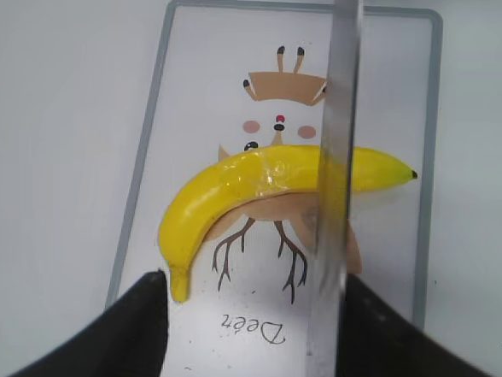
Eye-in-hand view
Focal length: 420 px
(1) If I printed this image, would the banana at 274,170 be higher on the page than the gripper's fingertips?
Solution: yes
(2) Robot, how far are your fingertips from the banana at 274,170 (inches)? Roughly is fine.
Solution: 7
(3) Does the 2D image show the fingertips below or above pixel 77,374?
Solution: above
